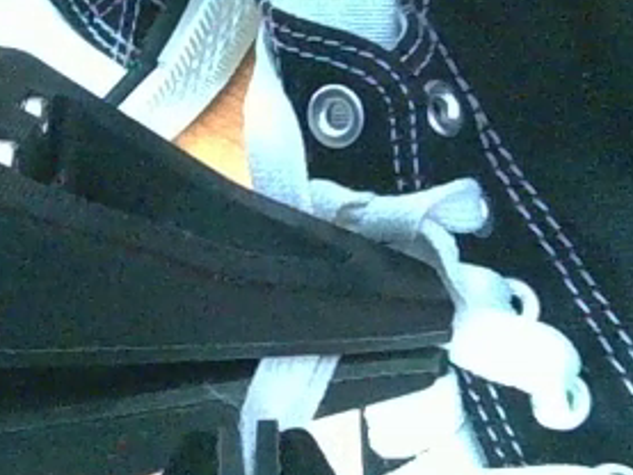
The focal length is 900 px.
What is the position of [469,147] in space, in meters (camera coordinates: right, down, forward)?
(0.025, -0.015, 0.149)

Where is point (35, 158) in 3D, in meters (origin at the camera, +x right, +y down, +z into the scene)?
(-0.039, -0.011, 0.122)

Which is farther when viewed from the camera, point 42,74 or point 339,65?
point 339,65

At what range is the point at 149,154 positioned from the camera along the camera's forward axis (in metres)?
0.132

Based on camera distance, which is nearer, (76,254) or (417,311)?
(76,254)

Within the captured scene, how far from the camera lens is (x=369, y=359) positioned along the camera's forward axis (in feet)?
0.413

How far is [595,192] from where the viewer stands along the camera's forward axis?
0.145 m

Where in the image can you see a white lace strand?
(293, 387)

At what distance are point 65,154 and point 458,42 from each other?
0.068 m

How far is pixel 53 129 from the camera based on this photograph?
12.8cm

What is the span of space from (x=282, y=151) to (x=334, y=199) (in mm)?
12

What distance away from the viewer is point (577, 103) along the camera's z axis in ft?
0.476

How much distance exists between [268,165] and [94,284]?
0.175 ft

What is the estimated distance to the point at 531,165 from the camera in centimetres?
14.9

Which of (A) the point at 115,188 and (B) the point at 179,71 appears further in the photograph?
(B) the point at 179,71

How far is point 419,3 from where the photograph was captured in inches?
6.04

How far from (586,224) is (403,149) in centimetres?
3.1

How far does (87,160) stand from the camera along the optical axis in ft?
0.440
